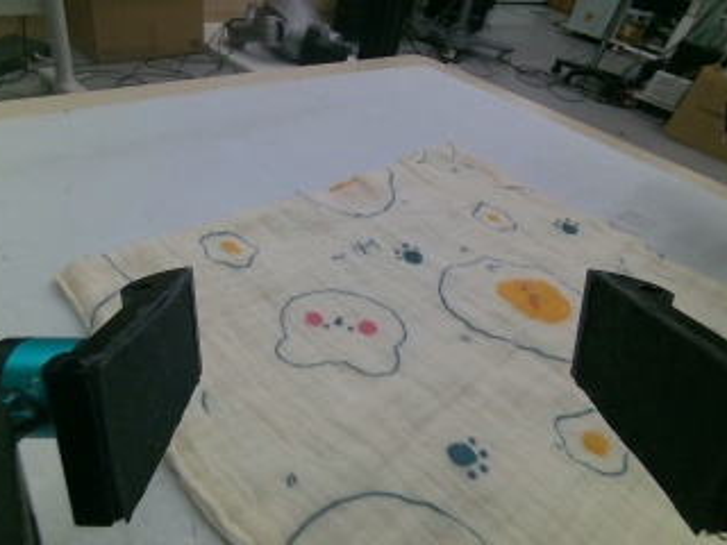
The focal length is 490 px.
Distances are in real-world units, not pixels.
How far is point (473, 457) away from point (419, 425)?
0.022 meters

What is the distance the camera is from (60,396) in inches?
2.37

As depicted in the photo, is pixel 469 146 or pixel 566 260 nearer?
pixel 566 260

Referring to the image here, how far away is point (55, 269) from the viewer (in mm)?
206

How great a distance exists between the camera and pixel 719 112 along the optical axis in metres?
2.555

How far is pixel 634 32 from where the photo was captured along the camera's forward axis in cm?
359.5

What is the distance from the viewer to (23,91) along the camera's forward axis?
1.680m

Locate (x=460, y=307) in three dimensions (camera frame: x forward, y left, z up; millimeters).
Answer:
(242, -46, -17)

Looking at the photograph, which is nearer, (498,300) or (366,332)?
(366,332)

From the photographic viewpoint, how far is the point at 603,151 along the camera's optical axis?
1.512 ft

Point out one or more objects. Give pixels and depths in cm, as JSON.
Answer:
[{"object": "fabric", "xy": [369, 330], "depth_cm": 21.7}]

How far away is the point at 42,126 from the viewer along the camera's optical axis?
11.60 inches

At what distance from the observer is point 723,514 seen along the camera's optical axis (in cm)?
6.6

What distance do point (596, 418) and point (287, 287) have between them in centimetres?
14.2

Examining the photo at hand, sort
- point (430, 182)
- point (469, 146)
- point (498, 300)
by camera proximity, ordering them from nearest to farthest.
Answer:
point (498, 300)
point (430, 182)
point (469, 146)

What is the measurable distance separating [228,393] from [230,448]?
22 millimetres

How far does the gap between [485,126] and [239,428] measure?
0.372 metres

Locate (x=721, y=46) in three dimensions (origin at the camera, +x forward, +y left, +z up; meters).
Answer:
(2.940, -2.066, 1.308)
